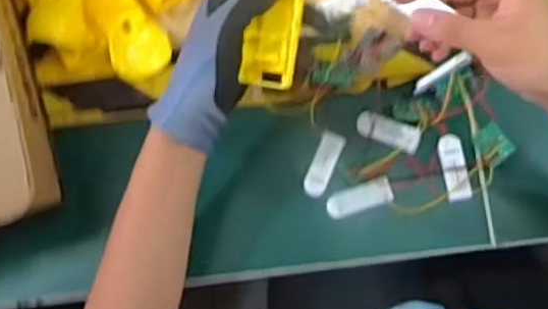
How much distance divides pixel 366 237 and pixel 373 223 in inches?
0.55

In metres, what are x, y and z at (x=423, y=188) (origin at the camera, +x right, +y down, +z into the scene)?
(0.134, 0.030, 0.548)

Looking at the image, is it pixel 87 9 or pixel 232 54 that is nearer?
pixel 232 54

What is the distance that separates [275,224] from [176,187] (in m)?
0.13

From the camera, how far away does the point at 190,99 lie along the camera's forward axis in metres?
0.46

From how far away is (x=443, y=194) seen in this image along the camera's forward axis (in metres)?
0.55

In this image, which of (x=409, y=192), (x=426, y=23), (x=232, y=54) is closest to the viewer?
(x=426, y=23)

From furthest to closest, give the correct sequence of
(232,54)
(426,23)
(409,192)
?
(409,192)
(232,54)
(426,23)

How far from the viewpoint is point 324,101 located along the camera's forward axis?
56.8 centimetres

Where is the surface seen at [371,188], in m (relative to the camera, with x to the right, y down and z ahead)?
(0.087, 0.030, 0.546)

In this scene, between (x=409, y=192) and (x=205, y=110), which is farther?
(x=409, y=192)

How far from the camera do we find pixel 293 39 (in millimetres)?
457

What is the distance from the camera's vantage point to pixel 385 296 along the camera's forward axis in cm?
63.0

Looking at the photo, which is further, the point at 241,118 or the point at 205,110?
the point at 241,118

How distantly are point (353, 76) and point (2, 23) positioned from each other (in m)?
0.29

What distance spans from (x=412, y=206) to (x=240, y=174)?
0.16 m

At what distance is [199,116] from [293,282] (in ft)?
0.79

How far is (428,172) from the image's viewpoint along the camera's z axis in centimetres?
54.9

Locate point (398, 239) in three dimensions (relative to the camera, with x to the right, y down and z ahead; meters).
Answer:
(0.116, 0.078, 0.564)

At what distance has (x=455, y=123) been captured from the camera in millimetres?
559

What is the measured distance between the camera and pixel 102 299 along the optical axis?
19.17 inches

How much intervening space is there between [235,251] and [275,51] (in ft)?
0.69

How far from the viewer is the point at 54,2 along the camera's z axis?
0.56 m
